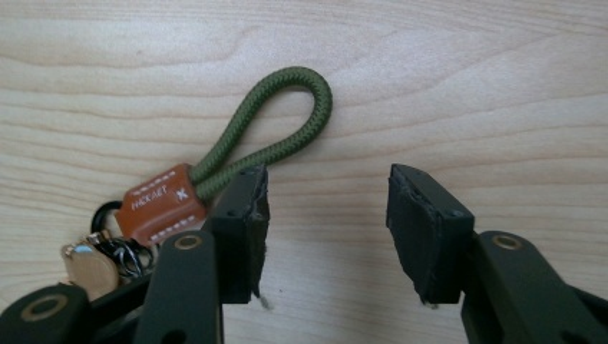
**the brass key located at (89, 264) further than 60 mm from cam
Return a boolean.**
true

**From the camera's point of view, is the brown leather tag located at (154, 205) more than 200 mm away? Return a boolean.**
false

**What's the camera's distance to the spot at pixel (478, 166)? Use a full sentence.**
The distance from the camera to the spot at pixel (478, 166) comes out to 120 mm.

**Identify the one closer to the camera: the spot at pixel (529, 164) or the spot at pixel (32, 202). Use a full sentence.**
Comparing the spot at pixel (529, 164) with the spot at pixel (32, 202), the nearer to the camera is the spot at pixel (529, 164).

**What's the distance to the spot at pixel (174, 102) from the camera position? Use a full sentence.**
The spot at pixel (174, 102) lies at roughly 131 mm from the camera.

